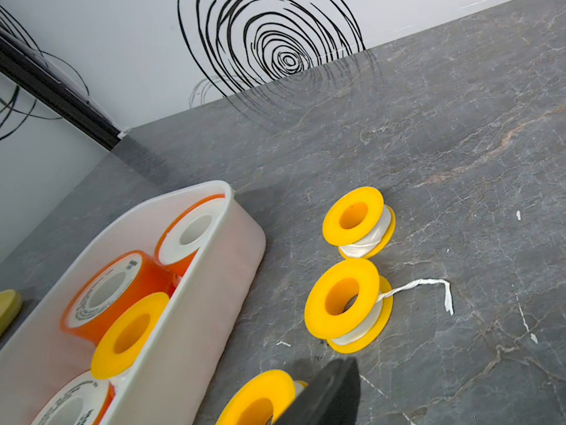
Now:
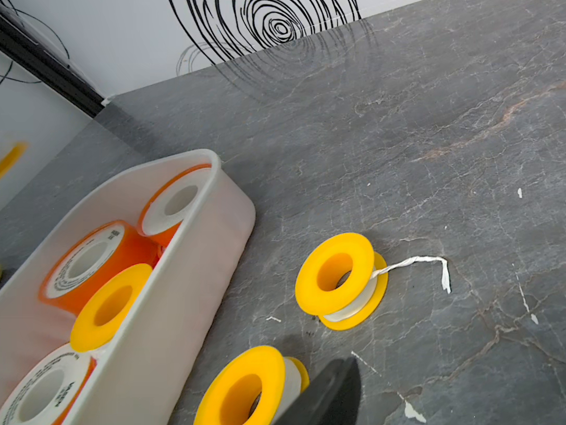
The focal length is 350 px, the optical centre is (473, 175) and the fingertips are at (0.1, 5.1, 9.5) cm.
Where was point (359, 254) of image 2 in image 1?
[365, 278]
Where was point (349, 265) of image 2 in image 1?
[356, 289]
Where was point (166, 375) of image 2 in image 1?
[181, 401]
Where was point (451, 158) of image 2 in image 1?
[452, 183]
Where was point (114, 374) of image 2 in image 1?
[133, 400]
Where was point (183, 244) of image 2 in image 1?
[198, 273]
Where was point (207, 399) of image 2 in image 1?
[220, 424]
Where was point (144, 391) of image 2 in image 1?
[160, 417]
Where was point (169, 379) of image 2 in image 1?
[184, 405]
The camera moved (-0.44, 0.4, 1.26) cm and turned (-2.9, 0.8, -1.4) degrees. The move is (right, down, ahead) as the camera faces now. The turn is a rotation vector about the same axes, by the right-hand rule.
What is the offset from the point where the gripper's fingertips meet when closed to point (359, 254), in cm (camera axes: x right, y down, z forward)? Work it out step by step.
In image 1: (365, 278)
Lens distortion: small
With the camera's turn undone = (365, 278) rotated by (2.9, -0.8, 1.4) degrees = (359, 257)
Disparity in y = 257 − 254 = 3 px, too small to triangulate
Depth by eye ≈ 24.6 cm
Right of the camera ≈ -8.0 cm
Down from the camera ≈ 5.2 cm
Offset = (right, down, depth) − fingertips = (-8.0, 5.2, 24.6) − (0.1, 5.1, 9.5) = (-8.1, 0.1, 15.1) cm
Would the fingertips close on that exact spot? no
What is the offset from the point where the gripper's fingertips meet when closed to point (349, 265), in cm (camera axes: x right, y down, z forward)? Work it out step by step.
In image 1: (356, 289)
Lens distortion: small
With the camera's turn undone = (356, 289) rotated by (2.9, -0.8, 1.4) degrees = (350, 267)
Disparity in y = 267 − 265 = 2 px, too small to triangulate
Depth by eye ≈ 26.0 cm
Right of the camera ≈ -9.2 cm
Down from the camera ≈ 6.3 cm
Offset = (right, down, depth) − fingertips = (-9.2, 6.3, 26.0) − (0.1, 5.1, 9.5) = (-9.3, 1.2, 16.5) cm
Would the fingertips close on that exact spot? no
